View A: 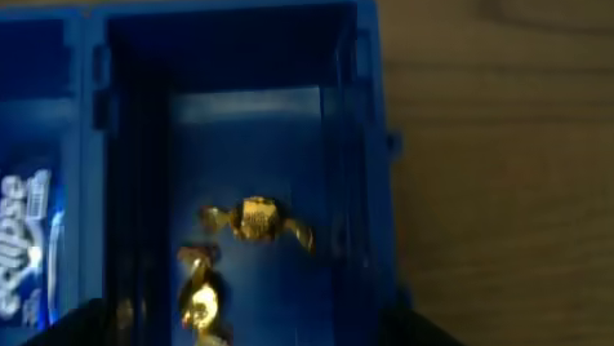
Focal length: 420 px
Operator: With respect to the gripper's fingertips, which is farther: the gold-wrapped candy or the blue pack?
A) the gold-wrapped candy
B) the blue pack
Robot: B
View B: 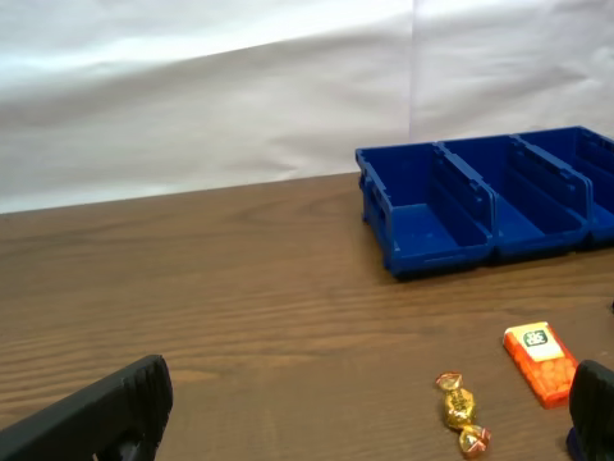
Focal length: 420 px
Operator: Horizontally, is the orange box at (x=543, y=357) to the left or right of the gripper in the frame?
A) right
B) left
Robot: A
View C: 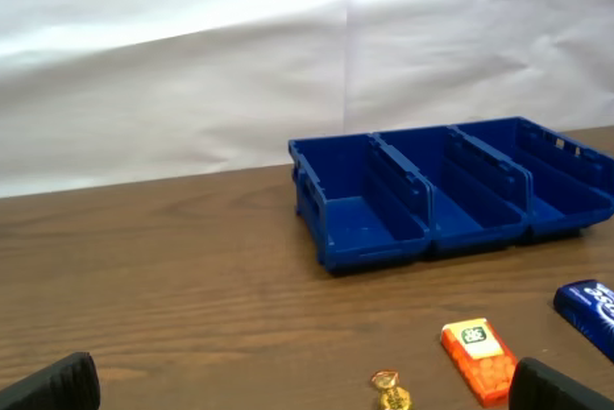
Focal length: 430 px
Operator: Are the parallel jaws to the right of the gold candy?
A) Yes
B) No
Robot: B
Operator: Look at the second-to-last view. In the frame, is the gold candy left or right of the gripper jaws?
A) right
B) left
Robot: A
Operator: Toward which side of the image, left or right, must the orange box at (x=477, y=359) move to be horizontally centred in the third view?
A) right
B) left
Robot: B
